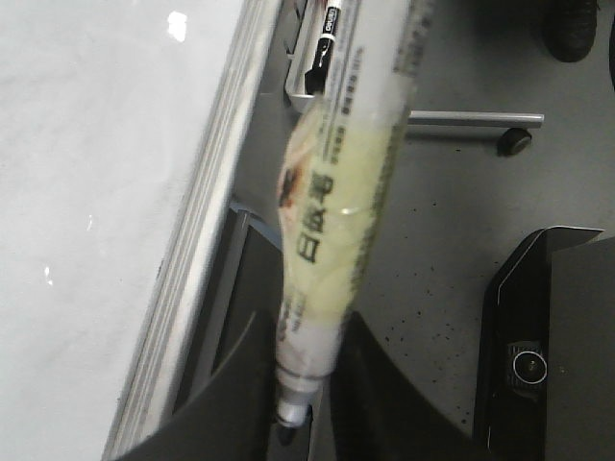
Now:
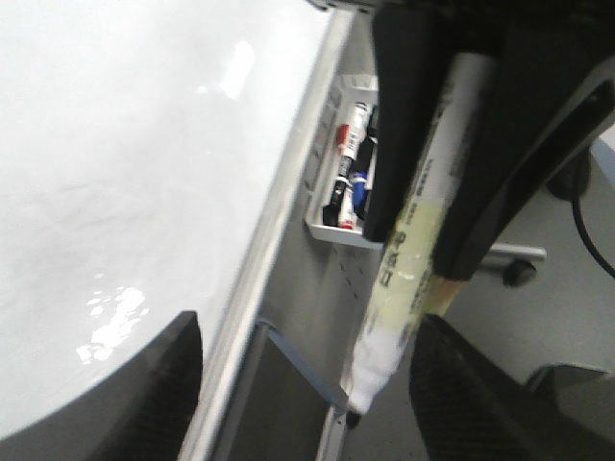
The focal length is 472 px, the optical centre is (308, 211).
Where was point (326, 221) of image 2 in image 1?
[310, 89]
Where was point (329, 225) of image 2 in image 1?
[313, 93]
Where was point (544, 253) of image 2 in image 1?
[541, 118]
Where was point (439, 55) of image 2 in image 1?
out of view
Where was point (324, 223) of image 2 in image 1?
[307, 91]
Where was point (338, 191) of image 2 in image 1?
[323, 51]
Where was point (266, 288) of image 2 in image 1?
[238, 168]
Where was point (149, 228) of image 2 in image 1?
[65, 93]
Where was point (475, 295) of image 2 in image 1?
[467, 167]
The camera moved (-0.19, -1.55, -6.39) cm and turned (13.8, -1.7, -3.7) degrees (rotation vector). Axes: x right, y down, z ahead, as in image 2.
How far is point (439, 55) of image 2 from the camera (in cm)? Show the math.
Match in image 1: out of view, so can't triangulate
Depth by eye ≈ 13.0 cm
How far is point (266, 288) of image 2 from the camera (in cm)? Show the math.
Match in image 1: (238, 168)
Lens distortion: small
Corrected for the turn = (238, 168) rotated by (-13.8, 1.7, 3.7) degrees = (251, 278)
Parallax in x = 251 - 266 = -15 px
Pixels from centre = 251 - 308 = -57 px
Depth = (focal length × move right - pixels from centre × move ahead) / parallax = (472 × (-0.19) - (-57) × (-6.39)) / (-15) = (-89.68 - 364.23) / (-15) = -453.91 / (-15) = 30.3 cm
